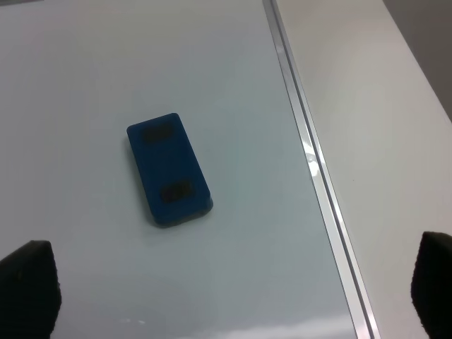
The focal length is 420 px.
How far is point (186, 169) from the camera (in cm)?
39.7
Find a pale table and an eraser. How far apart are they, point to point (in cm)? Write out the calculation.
Pale table: at (381, 106), depth ≈ 46.6 cm
Eraser: at (167, 169), depth ≈ 39.8 cm
Gap across the image ≈ 23.4 cm
Depth gap = 46.6 - 39.8 = 6.8 cm
Total distance = √(gap across the image² + depth gap²) = √(23.4² + 6.8²) = 24.4 cm
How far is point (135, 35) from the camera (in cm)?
55.4
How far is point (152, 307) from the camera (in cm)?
35.2
